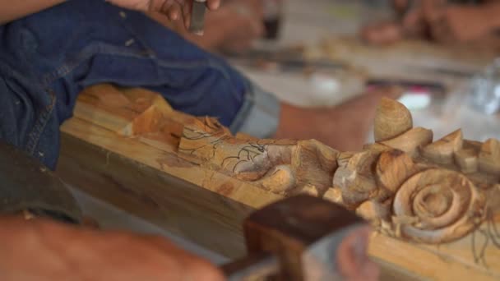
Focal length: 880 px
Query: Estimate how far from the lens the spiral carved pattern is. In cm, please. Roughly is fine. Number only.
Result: 101
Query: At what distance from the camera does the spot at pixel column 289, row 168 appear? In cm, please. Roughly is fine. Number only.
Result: 111
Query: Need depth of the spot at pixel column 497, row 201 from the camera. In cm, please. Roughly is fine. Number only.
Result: 101
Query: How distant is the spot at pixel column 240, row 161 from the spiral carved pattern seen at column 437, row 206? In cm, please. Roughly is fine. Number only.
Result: 26
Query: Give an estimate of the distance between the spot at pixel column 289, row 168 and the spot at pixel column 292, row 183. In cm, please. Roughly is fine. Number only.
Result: 2
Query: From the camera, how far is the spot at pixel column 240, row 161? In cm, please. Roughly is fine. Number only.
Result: 113
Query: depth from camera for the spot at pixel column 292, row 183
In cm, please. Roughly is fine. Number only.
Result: 110
